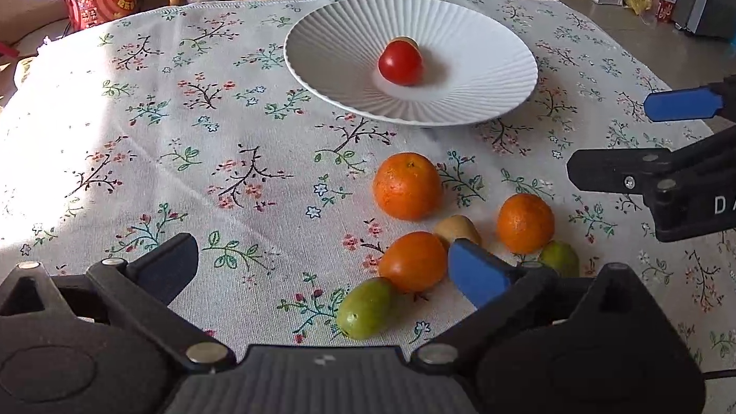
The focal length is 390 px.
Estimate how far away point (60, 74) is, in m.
0.344
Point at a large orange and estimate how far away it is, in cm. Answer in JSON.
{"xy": [406, 185], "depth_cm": 21.7}
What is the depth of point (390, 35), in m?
0.368
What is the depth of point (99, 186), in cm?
24.8
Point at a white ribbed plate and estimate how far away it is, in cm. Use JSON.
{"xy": [315, 73], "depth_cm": 29.6}
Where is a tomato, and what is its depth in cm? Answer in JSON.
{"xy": [401, 62], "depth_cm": 31.1}
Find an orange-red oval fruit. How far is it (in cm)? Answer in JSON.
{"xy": [411, 261], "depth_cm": 19.0}
